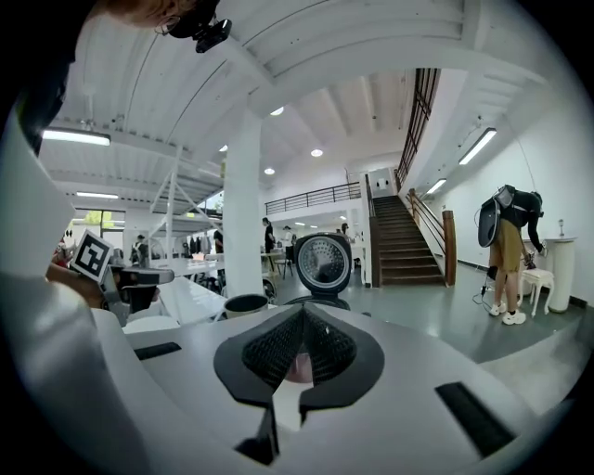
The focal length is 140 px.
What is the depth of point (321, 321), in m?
0.082
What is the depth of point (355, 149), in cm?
537.5
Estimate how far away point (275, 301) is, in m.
1.830
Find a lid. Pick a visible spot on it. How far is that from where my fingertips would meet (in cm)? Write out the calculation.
Where the fingertips would meet: at (295, 302), depth ≈ 10.7 cm
Lid: at (322, 262), depth ≈ 60.5 cm
Ahead = object depth − fingertip depth = 60.5 − 10.7 = 49.8 cm
Right of the fingertips ≈ 8.9 cm
Down from the fingertips ≈ 6.0 cm
Total distance = √(ahead² + right² + down²) = √(49.8² + 8.9² + 6.0²) = 50.9 cm
